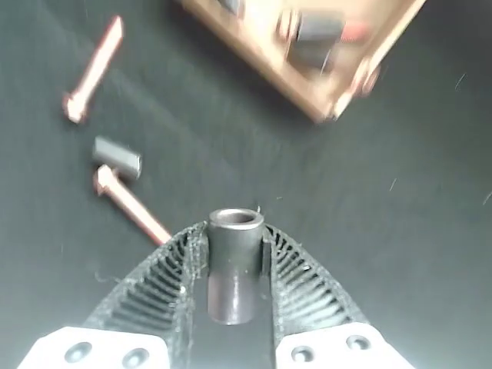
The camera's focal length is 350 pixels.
End to end, the dark sleeve spans about 0.040 m.
A gripper closing on the dark sleeve needs an opening of about 0.018 m.
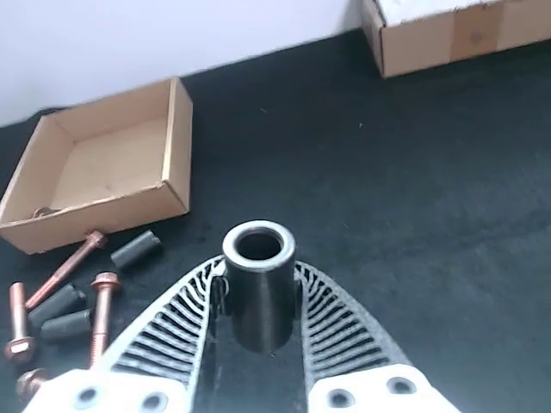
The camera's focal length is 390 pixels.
A gripper closing on the grey sleeve needs an opening of about 0.019 m.
